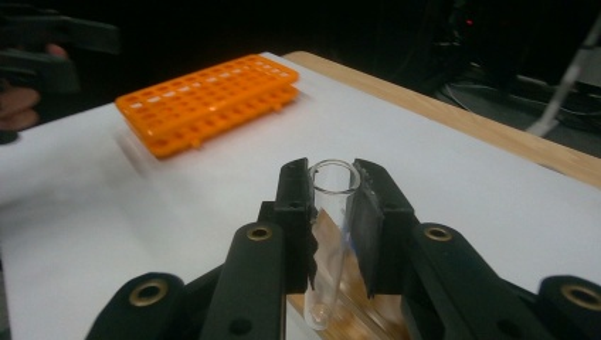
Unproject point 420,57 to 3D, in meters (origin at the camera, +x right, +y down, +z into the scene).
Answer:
(0.603, -0.563, 1.538)

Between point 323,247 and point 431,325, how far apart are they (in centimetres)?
3.5

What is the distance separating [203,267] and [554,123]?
182.6 centimetres

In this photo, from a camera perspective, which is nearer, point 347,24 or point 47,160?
point 47,160

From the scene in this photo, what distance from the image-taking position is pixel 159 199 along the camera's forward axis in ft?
1.115

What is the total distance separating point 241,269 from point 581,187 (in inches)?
16.20

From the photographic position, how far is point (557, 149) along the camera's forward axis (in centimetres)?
40.9

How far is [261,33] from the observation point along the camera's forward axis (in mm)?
1427

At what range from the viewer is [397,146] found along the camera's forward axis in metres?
0.396

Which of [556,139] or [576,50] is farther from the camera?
[576,50]

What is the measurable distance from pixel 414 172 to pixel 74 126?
0.495m

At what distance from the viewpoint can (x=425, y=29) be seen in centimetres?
144.2

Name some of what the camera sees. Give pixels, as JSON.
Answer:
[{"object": "clear glass test tube", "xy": [326, 241]}]

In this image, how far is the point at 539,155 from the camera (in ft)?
1.317

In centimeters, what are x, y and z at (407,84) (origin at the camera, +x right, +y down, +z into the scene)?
(57.3, -45.5, 164.0)

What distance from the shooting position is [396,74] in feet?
5.264

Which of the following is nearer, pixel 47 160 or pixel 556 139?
pixel 47 160

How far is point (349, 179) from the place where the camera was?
97mm
